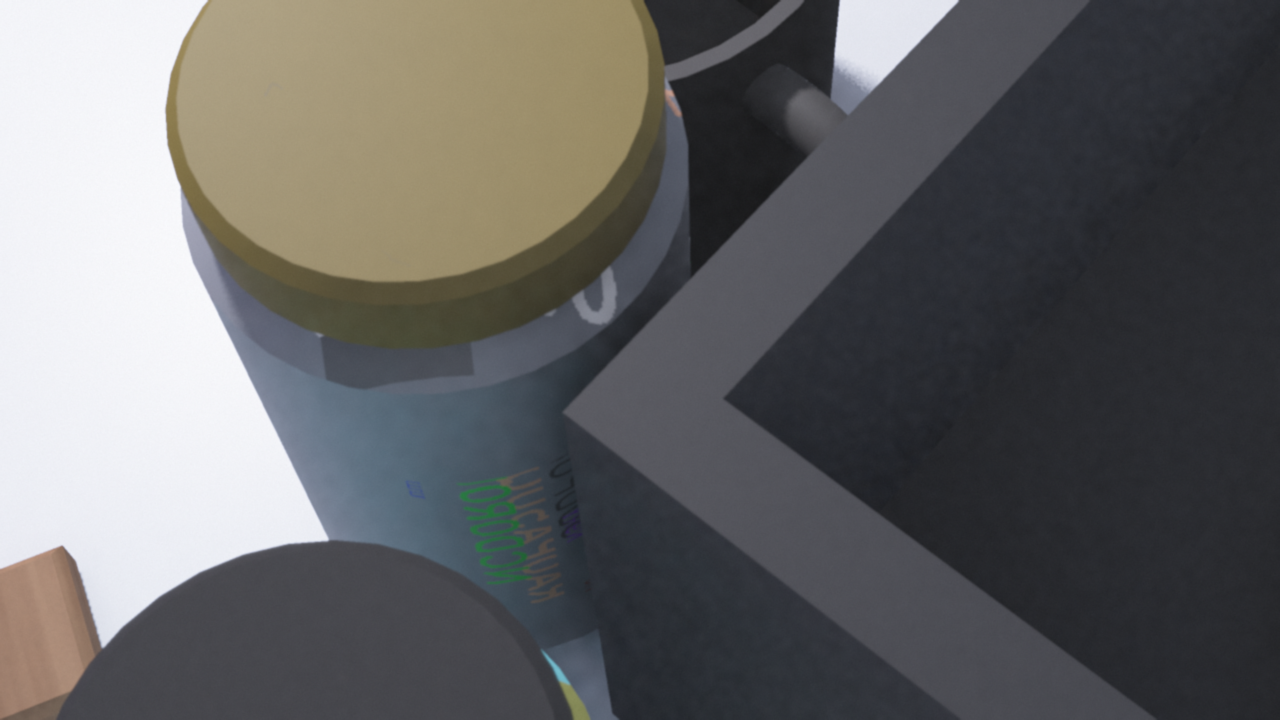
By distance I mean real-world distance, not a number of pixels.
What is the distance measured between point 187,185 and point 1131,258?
20.1 cm

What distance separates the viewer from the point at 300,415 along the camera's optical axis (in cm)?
24.8

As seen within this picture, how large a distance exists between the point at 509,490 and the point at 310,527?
91mm

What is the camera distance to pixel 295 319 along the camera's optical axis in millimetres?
225

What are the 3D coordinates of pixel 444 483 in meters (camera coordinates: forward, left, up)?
(0.254, 0.027, -0.017)

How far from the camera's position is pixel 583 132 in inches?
8.78

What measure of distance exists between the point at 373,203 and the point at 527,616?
105mm

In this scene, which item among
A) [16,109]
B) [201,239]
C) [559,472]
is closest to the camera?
[201,239]

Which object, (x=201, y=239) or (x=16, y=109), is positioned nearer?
(x=201, y=239)

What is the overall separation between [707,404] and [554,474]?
0.051 meters

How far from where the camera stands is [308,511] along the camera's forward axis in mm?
339

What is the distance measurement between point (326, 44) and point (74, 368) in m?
0.149

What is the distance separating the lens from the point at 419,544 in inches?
10.87

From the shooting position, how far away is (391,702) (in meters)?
0.198

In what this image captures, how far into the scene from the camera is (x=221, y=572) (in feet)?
0.674

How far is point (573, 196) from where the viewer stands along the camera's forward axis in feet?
0.717

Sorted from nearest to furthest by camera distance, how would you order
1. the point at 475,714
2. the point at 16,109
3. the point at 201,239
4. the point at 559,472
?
the point at 475,714
the point at 201,239
the point at 559,472
the point at 16,109

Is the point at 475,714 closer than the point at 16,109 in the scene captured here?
Yes

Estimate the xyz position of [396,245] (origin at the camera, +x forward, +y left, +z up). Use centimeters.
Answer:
(21.6, 2.9, 1.4)

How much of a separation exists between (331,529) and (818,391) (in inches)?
3.65

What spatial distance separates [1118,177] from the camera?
32.5 centimetres

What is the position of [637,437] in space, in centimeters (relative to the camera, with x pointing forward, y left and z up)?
(21.2, 0.0, -0.9)

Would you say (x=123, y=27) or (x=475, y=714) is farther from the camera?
(x=123, y=27)
